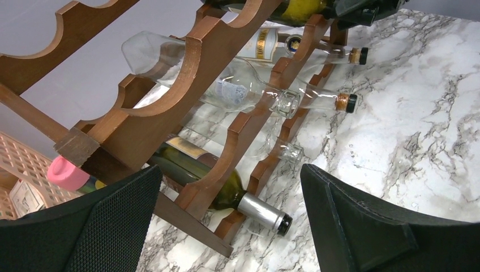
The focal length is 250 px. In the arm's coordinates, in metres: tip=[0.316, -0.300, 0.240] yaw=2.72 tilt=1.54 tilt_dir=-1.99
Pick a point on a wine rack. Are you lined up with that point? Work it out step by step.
Wine rack: pixel (108, 144)
Where the gripper would land if lowered vertically: (275, 255)
Error right in the picture ≈ -0.058 m
Error up in the picture ≈ 0.003 m
Picture right, in the arm's axes = (cos(yaw), sin(yaw)) = (cos(2.72), sin(2.72)) = (-0.912, 0.409)
Picture up, in the arm's axes = (-sin(yaw), cos(yaw)) = (-0.409, -0.912)
Move = error right * picture right + error up * picture up = -0.058 * (-0.912, 0.409) + 0.003 * (-0.409, -0.912) = (0.052, -0.026) m
New position = tip + move = (0.316, -0.300) + (0.052, -0.026) = (0.368, -0.326) m
Distance to move = sqrt(0.052^2 + (-0.026)^2) = 0.058 m
Lined up (within 0.02 m)? 0.058 >= 0.02, so no
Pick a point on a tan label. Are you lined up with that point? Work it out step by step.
Tan label: pixel (177, 141)
Where the gripper would land if lowered vertically: (275, 255)
Error right in the picture ≈ -0.125 m
Error up in the picture ≈ 0.149 m
Picture right, in the arm's axes = (cos(yaw), sin(yaw)) = (cos(2.72), sin(2.72)) = (-0.912, 0.409)
Picture up, in the arm's axes = (-sin(yaw), cos(yaw)) = (-0.409, -0.912)
Move = error right * picture right + error up * picture up = -0.125 * (-0.912, 0.409) + 0.149 * (-0.409, -0.912) = (0.053, -0.187) m
New position = tip + move = (0.316, -0.300) + (0.053, -0.187) = (0.369, -0.487) m
Distance to move = sqrt(0.053^2 + (-0.187)^2) = 0.194 m
Lined up (within 0.02 m)? 0.194 >= 0.02, so no
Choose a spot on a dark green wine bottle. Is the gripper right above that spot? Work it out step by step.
Dark green wine bottle: pixel (185, 162)
Where the gripper would land if lowered vertically: (275, 255)
Error right in the picture ≈ -0.104 m
Error up in the picture ≈ 0.107 m
Picture right, in the arm's axes = (cos(yaw), sin(yaw)) = (cos(2.72), sin(2.72)) = (-0.912, 0.409)
Picture up, in the arm's axes = (-sin(yaw), cos(yaw)) = (-0.409, -0.912)
Move = error right * picture right + error up * picture up = -0.104 * (-0.912, 0.409) + 0.107 * (-0.409, -0.912) = (0.051, -0.140) m
New position = tip + move = (0.316, -0.300) + (0.051, -0.140) = (0.367, -0.440) m
Distance to move = sqrt(0.051^2 + (-0.140)^2) = 0.149 m
Lined up (within 0.02 m)? 0.149 >= 0.02, so no
